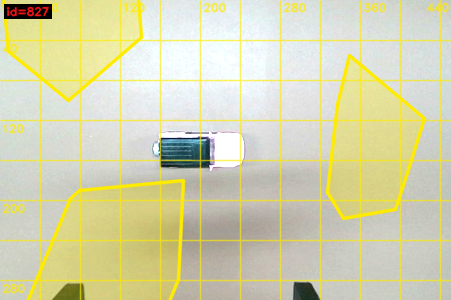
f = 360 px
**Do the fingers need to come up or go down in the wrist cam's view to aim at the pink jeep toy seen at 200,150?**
up

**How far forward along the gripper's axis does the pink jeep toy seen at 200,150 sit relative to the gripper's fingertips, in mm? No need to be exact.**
approximately 339mm

